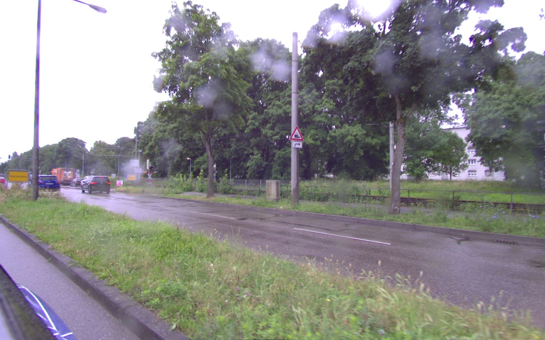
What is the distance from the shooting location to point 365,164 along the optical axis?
109 feet

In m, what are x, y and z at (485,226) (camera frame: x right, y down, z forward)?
(6.58, 1.70, 8.58)

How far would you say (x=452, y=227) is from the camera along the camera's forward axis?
8739 millimetres

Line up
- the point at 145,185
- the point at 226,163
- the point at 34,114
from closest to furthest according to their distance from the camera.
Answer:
the point at 34,114, the point at 145,185, the point at 226,163

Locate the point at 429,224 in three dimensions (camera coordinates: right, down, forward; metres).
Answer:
(5.30, 1.77, 9.32)

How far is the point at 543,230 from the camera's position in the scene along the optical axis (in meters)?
7.69

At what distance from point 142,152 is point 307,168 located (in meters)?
47.5

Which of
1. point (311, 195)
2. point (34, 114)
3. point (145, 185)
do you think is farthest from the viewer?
point (145, 185)

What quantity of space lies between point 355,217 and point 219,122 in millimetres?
10927

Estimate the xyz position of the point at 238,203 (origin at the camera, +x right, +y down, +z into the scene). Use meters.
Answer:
(-1.67, 1.91, 15.93)

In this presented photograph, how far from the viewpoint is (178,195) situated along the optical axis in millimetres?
21812

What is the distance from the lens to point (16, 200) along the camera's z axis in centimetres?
1234

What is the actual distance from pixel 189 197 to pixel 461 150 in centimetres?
6006

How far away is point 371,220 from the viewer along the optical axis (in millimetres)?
10477

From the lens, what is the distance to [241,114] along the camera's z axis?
68.5ft

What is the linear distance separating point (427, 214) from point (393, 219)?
1205 millimetres

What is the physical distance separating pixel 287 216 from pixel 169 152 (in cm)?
4371

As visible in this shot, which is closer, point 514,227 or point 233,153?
point 514,227

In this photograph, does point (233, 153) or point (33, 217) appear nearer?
point (33, 217)

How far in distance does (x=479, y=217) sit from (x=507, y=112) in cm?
1520

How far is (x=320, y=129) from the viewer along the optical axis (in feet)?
108

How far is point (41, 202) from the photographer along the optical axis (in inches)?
470

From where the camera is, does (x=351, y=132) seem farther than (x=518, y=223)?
Yes
